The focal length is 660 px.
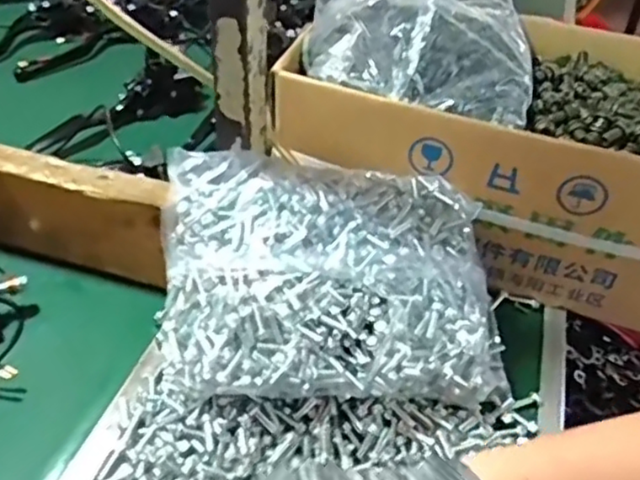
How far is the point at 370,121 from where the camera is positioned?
1.689 feet

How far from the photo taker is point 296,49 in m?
0.57

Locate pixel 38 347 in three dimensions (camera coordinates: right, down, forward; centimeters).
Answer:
(-21.4, 8.2, 51.1)

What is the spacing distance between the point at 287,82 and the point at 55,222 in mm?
219

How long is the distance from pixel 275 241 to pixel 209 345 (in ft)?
0.27

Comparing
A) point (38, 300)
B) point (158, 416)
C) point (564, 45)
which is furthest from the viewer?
point (564, 45)

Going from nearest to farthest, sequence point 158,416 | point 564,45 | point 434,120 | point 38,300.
point 158,416, point 434,120, point 38,300, point 564,45

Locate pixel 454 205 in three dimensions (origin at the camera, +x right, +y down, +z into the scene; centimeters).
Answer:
(10.3, -2.6, 50.3)

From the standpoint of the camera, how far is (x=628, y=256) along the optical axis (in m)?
0.51

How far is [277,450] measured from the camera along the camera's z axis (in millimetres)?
433

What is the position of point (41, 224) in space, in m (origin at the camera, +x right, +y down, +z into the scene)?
(-0.227, -0.013, 0.547)

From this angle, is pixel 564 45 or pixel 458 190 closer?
pixel 458 190

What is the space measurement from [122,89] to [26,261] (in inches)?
9.98

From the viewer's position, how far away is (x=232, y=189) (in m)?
0.48

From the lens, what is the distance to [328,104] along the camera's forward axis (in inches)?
20.42

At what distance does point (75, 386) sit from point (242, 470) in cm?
14.8

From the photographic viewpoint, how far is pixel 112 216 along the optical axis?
51.5 centimetres

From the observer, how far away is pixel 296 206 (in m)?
0.47

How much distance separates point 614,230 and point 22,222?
0.47 m

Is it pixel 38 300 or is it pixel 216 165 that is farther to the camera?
pixel 38 300

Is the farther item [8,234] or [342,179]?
[8,234]

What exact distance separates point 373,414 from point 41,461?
0.22 m

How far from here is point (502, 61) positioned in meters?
0.52
